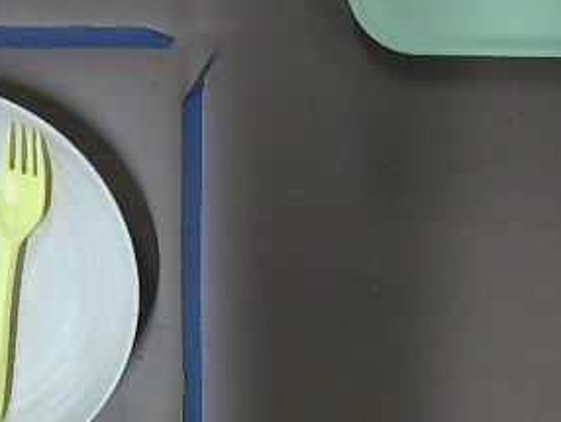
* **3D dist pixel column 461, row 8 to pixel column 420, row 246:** 116 mm
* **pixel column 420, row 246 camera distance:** 465 mm
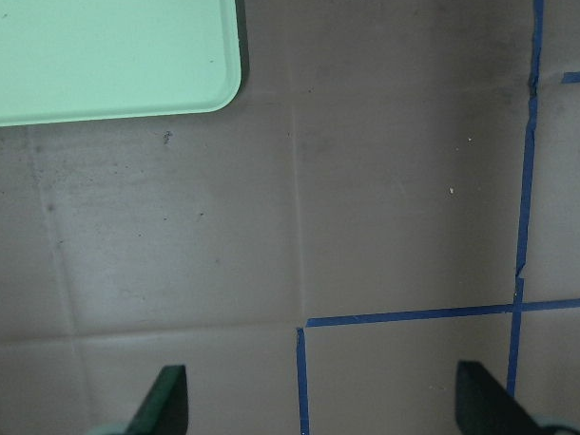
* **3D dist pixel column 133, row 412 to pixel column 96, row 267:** 174 mm
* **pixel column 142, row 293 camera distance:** 455 mm
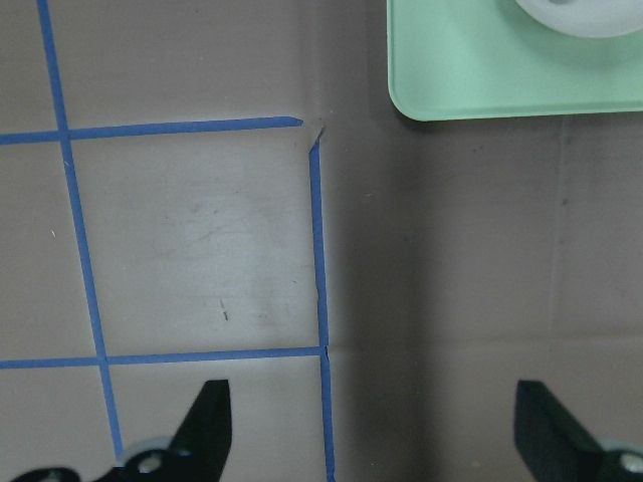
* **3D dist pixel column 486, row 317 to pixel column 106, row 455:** 453 mm
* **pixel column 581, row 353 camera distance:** 502 mm
